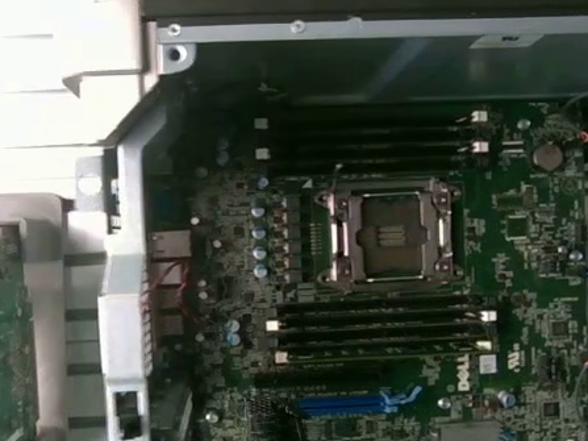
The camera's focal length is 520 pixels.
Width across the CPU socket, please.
84 millimeters
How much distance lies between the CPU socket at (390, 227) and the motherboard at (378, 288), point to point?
44 millimeters
